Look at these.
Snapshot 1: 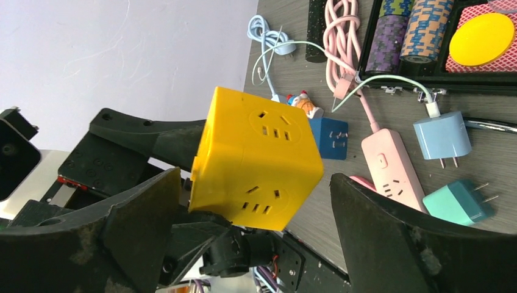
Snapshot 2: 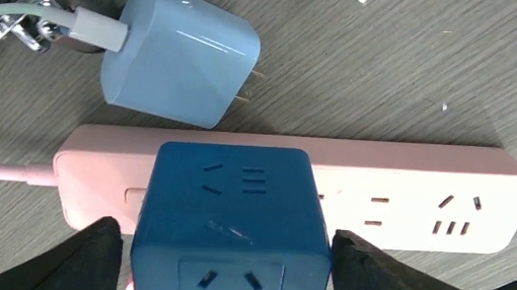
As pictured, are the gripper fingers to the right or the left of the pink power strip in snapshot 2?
Left
